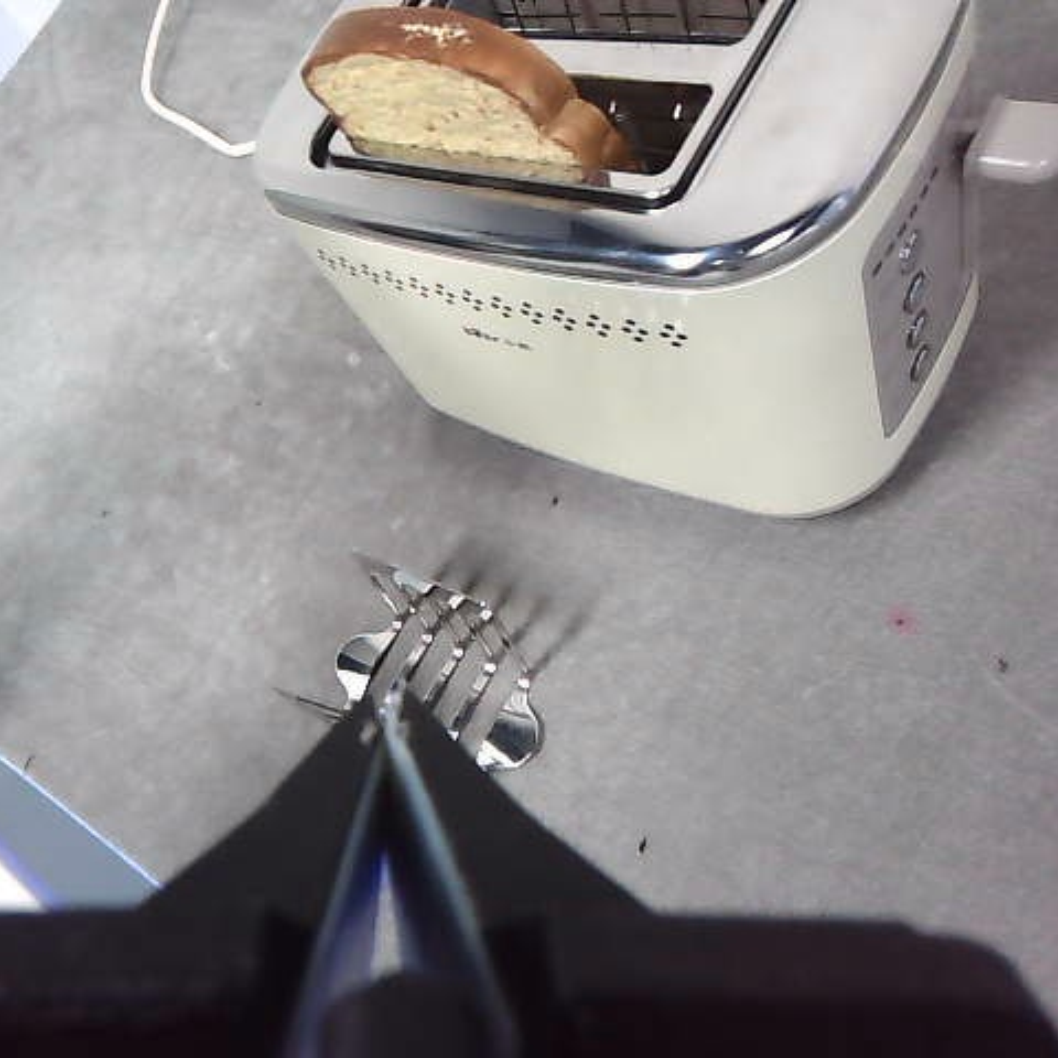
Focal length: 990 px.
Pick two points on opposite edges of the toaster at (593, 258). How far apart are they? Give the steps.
Real size ≈ 24.9 cm
Endpoints: (314, 258), (975, 258)
Apparent size = 975 - 314 = 661 px
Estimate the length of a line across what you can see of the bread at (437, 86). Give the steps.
Real size ≈ 10.4 cm
Endpoints: (305, 68), (597, 109)
Apparent size = √((597 - 305)² + (109 - 68)²) = 295 px
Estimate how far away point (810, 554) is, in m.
0.415
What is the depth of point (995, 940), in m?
0.330
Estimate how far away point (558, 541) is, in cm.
47.2
